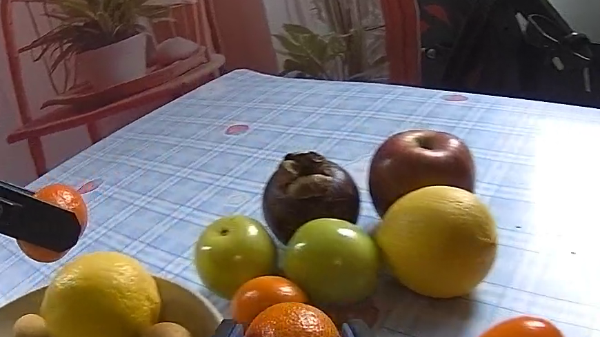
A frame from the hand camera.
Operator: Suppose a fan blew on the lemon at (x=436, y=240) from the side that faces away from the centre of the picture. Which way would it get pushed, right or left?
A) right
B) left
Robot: B
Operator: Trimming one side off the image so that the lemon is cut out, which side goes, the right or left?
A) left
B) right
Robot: B
